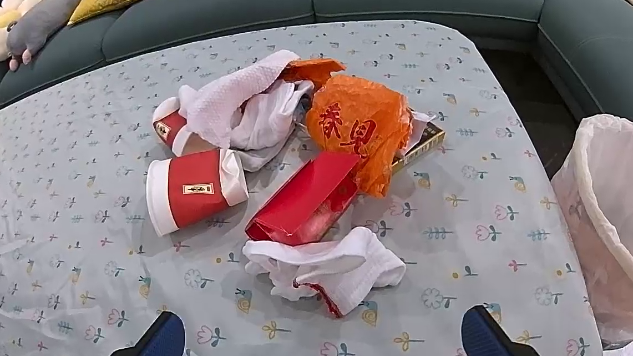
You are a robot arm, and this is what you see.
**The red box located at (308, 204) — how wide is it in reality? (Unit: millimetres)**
51 millimetres

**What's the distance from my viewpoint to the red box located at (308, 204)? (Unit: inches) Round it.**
10 inches

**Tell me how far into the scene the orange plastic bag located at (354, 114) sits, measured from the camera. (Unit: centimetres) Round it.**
29 centimetres

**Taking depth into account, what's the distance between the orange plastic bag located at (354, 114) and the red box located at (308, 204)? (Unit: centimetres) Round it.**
10 centimetres

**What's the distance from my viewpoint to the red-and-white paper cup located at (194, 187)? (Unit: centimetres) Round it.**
28 centimetres

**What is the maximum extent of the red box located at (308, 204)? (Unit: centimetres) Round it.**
9 centimetres

